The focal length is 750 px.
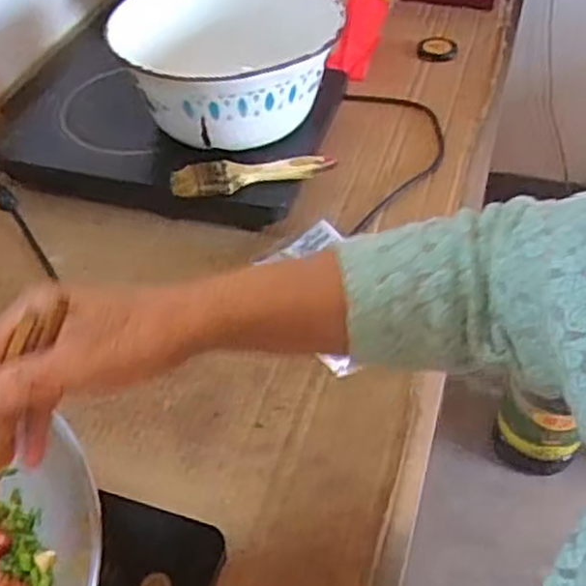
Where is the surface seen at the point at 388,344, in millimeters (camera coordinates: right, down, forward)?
(52, 28, 424)

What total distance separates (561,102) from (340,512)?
1.053 metres

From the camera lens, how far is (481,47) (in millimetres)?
1042

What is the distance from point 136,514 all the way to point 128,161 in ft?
1.435

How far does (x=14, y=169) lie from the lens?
856 mm

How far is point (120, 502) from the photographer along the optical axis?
523 millimetres

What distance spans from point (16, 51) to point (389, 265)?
1018mm

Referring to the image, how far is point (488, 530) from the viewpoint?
143.2cm

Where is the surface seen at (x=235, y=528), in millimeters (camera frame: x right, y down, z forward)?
(-43, 173, 559)

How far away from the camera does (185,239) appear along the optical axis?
797 mm

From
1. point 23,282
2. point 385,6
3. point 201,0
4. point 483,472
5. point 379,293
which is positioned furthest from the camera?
point 483,472

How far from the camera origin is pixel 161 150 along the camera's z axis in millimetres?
829

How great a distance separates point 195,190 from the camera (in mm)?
752

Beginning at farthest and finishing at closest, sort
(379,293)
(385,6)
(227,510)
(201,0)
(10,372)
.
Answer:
(385,6)
(201,0)
(227,510)
(379,293)
(10,372)

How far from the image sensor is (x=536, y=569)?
1.346 meters

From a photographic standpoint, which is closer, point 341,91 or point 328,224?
point 328,224

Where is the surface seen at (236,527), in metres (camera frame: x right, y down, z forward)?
(-0.042, 0.172, 0.560)

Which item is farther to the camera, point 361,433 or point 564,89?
point 564,89

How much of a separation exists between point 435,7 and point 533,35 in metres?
0.168

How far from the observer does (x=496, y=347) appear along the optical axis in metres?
0.414

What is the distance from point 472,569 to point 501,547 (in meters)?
0.070

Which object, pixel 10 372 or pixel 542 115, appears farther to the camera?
pixel 542 115

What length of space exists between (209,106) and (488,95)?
1.373ft
